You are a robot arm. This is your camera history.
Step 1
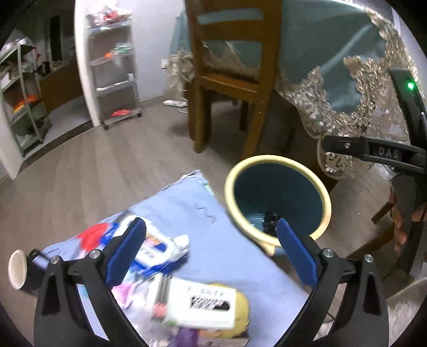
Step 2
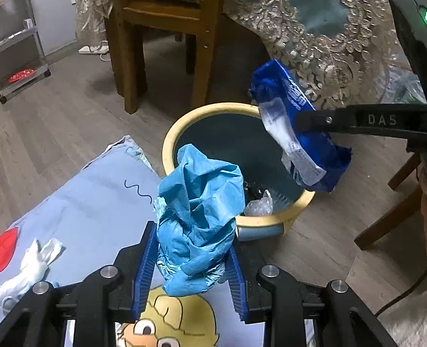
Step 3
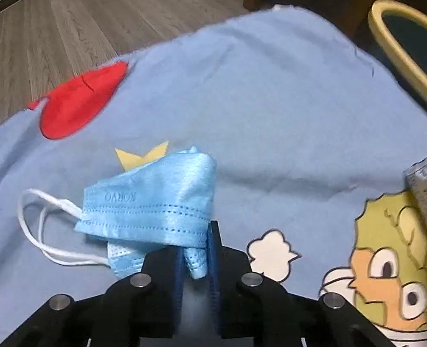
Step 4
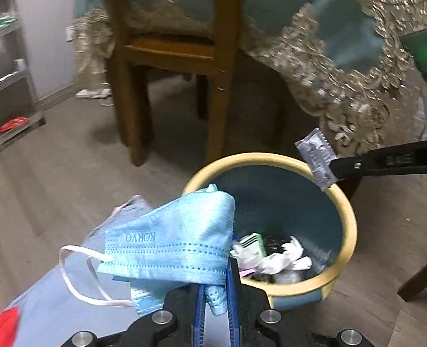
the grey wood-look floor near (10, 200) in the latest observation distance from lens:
0.715 metres
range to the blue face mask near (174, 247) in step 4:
0.113 metres
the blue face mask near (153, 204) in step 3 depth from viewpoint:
0.116 metres
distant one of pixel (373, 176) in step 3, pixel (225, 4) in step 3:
pixel (225, 4) in step 3
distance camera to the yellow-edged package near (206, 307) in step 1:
0.174 metres
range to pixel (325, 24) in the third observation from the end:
0.283 metres
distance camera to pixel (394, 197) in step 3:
0.158 metres
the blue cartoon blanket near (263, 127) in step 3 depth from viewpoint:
0.177 metres
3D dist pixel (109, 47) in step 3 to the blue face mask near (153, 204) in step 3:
0.609 metres
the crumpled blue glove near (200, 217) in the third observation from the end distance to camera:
0.098 metres
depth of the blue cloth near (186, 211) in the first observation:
0.328 metres
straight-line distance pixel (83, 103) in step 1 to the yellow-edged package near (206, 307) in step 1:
2.808 metres
